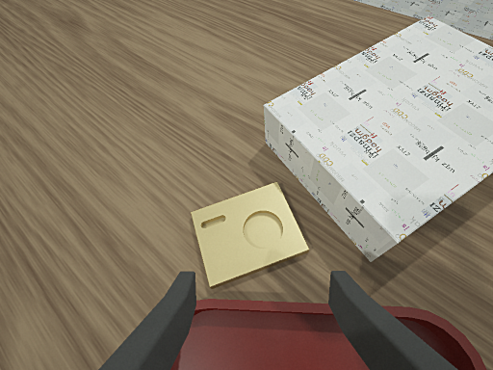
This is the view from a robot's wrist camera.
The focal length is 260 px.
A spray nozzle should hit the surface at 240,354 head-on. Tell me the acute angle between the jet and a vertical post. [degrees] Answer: 0
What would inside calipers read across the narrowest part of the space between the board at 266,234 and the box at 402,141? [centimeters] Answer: 2.0
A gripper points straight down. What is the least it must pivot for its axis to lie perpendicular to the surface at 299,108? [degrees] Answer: 0
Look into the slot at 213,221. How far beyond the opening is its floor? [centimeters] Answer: 0.6
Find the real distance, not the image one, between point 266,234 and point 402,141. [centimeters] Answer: 12.7
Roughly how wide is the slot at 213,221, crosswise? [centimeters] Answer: 0.6
